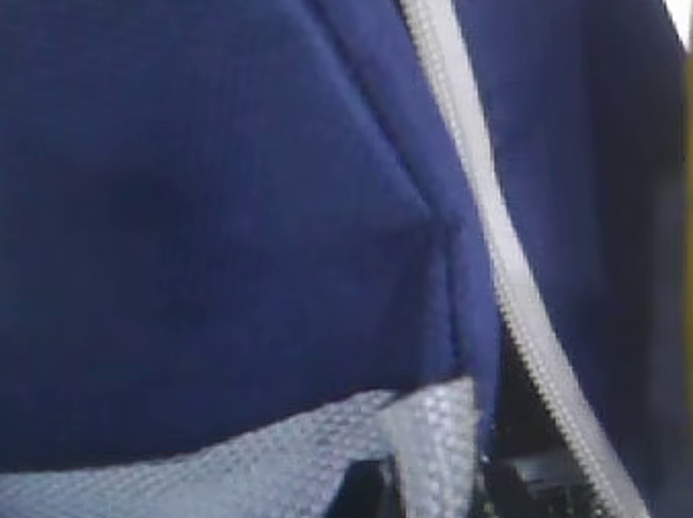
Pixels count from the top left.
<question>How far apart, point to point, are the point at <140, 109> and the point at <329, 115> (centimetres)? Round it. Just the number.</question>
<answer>2</answer>
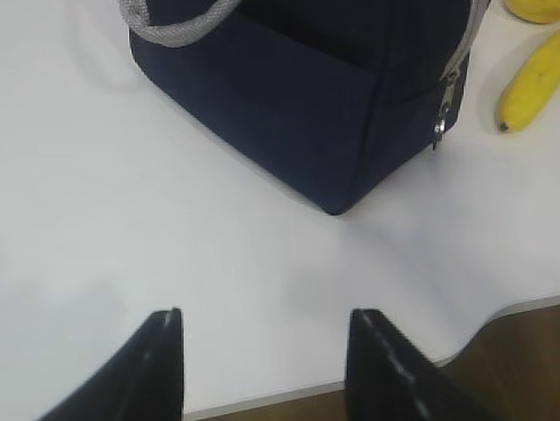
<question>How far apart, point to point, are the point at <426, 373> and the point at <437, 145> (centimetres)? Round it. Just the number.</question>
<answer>36</answer>
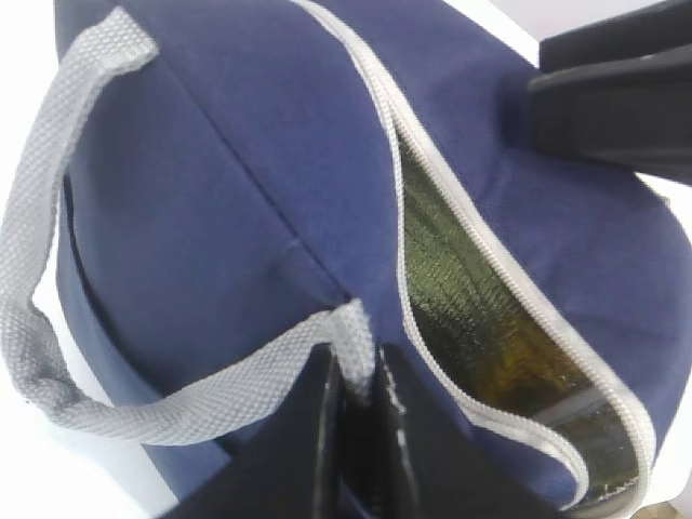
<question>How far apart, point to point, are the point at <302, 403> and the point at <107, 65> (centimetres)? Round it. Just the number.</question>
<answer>8</answer>
